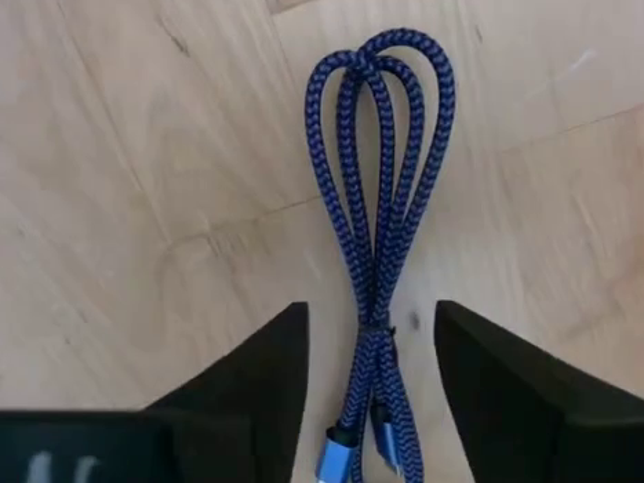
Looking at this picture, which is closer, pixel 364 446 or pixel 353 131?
pixel 353 131

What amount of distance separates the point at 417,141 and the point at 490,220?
3.5cm

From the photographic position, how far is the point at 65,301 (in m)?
0.126

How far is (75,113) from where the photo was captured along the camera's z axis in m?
0.112

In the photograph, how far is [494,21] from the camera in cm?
11.3

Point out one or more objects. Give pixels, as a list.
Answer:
- bluish-purple braided USB-C cable (374, 227)

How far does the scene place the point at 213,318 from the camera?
0.131m

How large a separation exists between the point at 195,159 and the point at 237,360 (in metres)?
0.065

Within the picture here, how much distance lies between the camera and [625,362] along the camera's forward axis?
145 millimetres

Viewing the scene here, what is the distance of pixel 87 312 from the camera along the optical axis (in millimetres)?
127

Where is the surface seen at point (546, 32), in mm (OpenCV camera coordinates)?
(59, -55, 114)

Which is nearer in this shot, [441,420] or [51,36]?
[51,36]

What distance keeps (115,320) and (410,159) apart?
3.75 inches

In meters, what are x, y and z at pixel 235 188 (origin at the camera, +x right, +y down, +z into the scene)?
(-0.024, -0.014, 0.121)

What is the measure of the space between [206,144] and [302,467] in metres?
0.109

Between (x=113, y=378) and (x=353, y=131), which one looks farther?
(x=113, y=378)

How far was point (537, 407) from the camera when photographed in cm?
6.1

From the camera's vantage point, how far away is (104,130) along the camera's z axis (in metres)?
0.114
